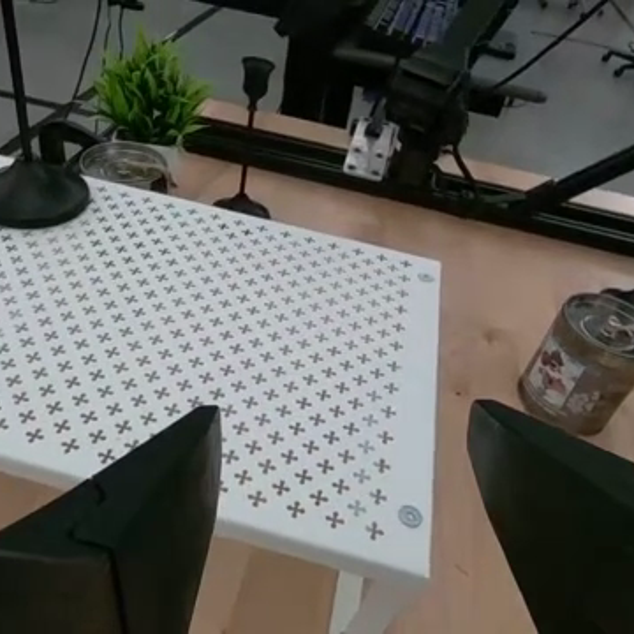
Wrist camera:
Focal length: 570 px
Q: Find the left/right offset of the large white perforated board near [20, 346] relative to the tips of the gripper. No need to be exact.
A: left: 14 centimetres
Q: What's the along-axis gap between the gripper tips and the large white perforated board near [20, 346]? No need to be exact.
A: around 15 centimetres
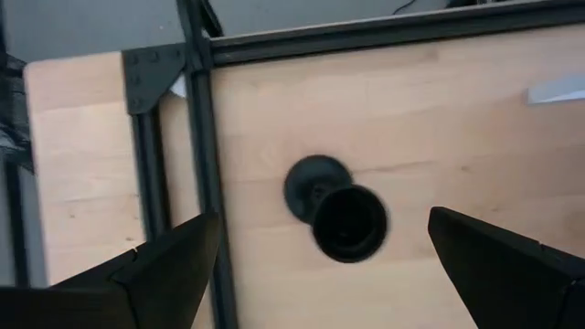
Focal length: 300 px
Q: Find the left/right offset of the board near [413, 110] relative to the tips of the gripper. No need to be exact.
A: right: 10 centimetres
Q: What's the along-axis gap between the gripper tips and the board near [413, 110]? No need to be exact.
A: around 19 centimetres
